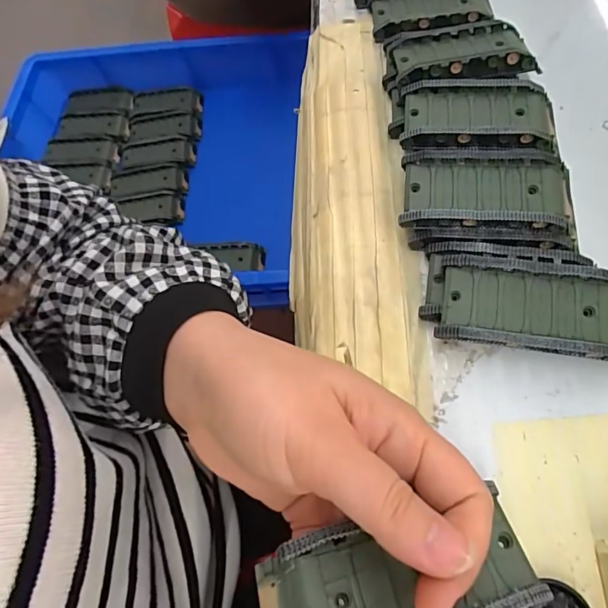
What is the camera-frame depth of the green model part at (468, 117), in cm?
29.2
